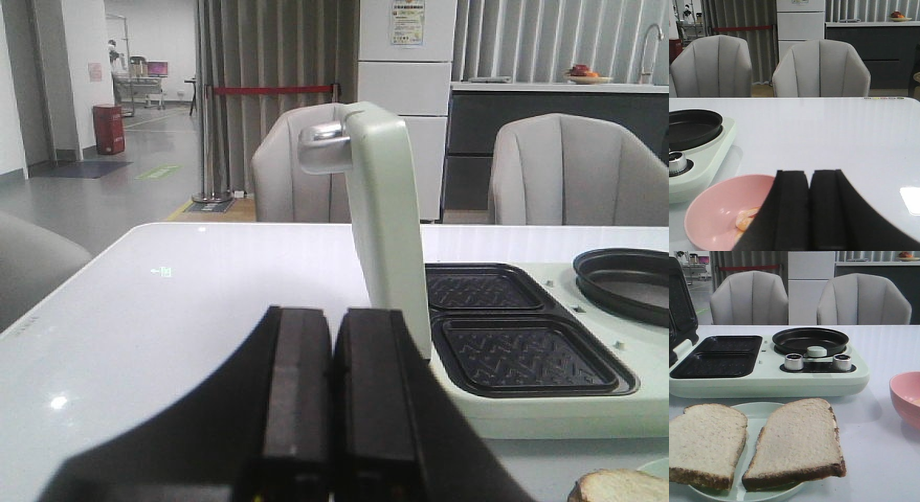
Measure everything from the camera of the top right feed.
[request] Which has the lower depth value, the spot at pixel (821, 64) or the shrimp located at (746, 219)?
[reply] The shrimp located at (746, 219).
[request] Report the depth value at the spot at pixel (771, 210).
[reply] About 9.0 centimetres.
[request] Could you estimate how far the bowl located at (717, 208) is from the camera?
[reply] About 35.1 centimetres.
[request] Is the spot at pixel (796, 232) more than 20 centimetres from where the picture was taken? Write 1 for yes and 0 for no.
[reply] 0
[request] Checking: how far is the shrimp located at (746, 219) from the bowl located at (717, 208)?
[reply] About 4.1 centimetres.
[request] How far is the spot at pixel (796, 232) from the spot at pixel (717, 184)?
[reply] About 30.3 centimetres.
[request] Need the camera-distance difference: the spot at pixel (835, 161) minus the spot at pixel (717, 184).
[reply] About 15.5 centimetres.
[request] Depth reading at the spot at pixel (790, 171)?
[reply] About 12.0 centimetres.
